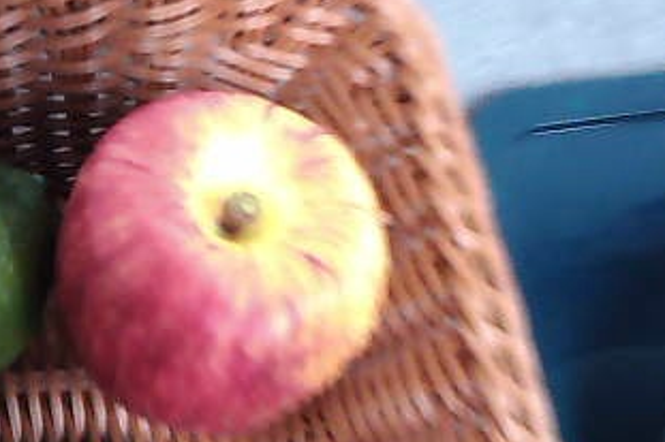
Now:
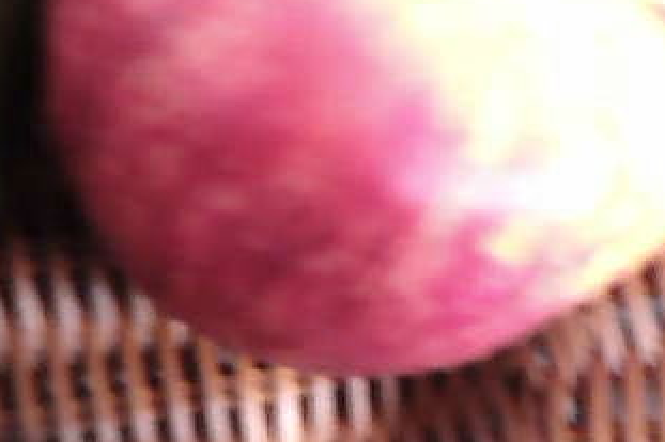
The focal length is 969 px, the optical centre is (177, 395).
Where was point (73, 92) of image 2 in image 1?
[71, 288]
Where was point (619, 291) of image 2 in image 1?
[359, 396]
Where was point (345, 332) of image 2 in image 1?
[191, 391]
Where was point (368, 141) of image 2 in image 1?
[192, 306]
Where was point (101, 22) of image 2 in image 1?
[84, 259]
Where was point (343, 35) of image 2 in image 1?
[180, 265]
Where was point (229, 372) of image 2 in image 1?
out of view
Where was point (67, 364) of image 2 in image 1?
out of view
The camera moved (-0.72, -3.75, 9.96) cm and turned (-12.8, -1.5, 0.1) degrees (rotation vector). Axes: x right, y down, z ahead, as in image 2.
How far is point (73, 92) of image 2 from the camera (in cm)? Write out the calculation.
Match in image 1: (71, 288)
Lens distortion: small
Corrected for the turn = (71, 288) rotated by (12.8, 1.5, -0.1) degrees = (92, 60)
Parallax in y = 60 - 92 = -32 px
Pixels from centre = 60 - 395 = -335 px
Depth = (focal length · move down - pixels from centre · move ahead) / parallax = (969 · (-3.75) - (-335) · 9.96) / (-32) = (-3633.75 - (-3336.6)) / (-32) = -297.15 / (-32) = 9.3 cm
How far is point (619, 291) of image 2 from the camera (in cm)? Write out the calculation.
Match in image 1: (359, 396)
Lens distortion: small
Corrected for the turn = (359, 396) rotated by (12.8, 1.5, -0.1) degrees = (390, 175)
Parallax in x = 390 - 619 = -229 px
Pixels from centre = 390 - 177 = 213 px
Depth = (focal length · move right - pixels from centre · move ahead) / parallax = (969 · (-0.72) - 213 · 9.96) / (-229) = (-697.68 - 2121.48) / (-229) = -2819.16 / (-229) = 12.3 cm
